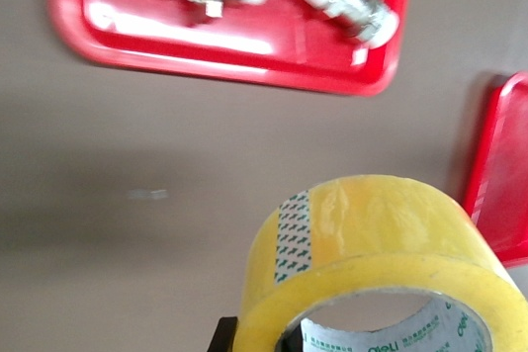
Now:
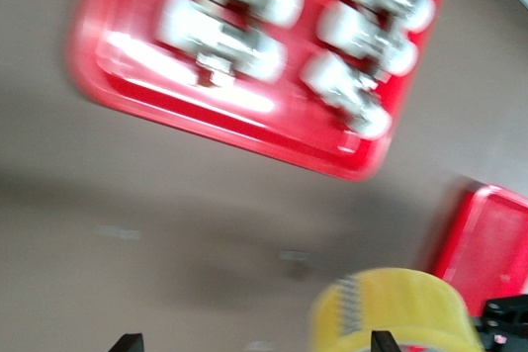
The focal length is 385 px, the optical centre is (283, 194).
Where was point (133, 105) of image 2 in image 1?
[131, 57]
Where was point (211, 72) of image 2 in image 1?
[204, 5]
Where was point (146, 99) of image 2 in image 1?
[143, 49]
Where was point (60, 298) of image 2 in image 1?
[110, 264]
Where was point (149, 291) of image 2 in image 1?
[192, 243]
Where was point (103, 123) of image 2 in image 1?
[106, 83]
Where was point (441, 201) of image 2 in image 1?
[466, 101]
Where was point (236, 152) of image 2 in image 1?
[246, 89]
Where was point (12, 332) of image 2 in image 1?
[76, 303]
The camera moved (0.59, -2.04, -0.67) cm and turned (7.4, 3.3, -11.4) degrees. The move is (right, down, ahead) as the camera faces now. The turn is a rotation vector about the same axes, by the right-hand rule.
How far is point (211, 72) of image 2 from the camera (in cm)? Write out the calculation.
In image 1: (204, 5)
Lens distortion: small
Without the rotation = (204, 5) rotated by (-7.4, -3.3, 11.4) degrees = (218, 48)
Shift in y = 48 - 72 = -24 px
Pixels from centre = 48 - 194 = -146 px
Depth = (focal length * move down - pixels from centre * move ahead) / shift = (385 * (-2.04) - (-146) * (-0.67)) / (-24) = (-785.4 - 97.82) / (-24) = -883.22 / (-24) = 36.8 cm
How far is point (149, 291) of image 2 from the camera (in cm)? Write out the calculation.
In image 1: (192, 243)
Lens distortion: small
Without the rotation = (192, 243) rotated by (-7.4, -3.3, 11.4) degrees = (153, 273)
Shift in y = 273 - 291 = -18 px
Pixels from centre = 273 - 194 = 79 px
Depth = (focal length * move down - pixels from centre * move ahead) / shift = (385 * (-2.04) - 79 * (-0.67)) / (-18) = (-785.4 - (-52.93)) / (-18) = -732.47 / (-18) = 40.7 cm
